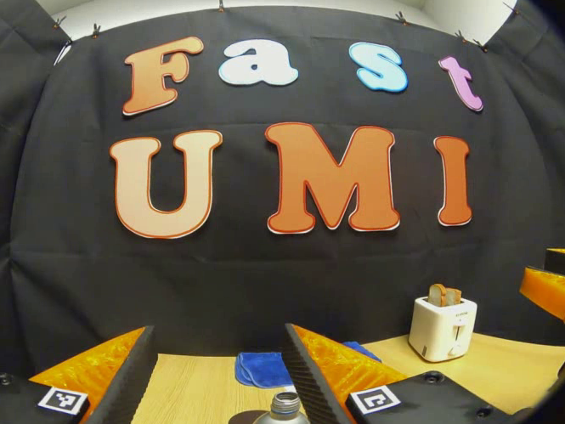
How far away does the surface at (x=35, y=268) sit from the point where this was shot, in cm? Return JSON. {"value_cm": 51.5}
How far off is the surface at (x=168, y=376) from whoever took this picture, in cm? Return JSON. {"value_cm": 46.1}
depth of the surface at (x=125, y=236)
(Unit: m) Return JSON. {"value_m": 0.595}
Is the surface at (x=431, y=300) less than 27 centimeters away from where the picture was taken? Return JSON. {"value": false}
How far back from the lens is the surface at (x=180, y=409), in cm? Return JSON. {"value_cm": 33.6}
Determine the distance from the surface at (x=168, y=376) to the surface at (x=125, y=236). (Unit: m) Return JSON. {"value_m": 0.408}
